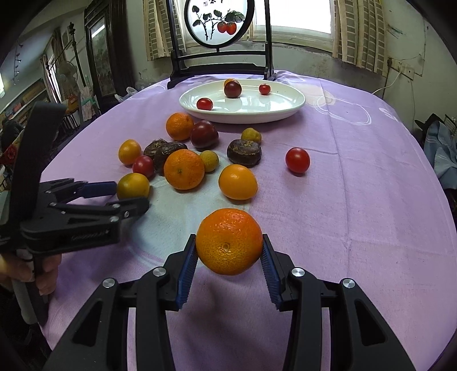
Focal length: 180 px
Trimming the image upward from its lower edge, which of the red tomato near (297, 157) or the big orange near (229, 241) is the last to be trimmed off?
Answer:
The red tomato
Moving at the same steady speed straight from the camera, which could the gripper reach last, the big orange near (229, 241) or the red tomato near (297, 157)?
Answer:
The red tomato
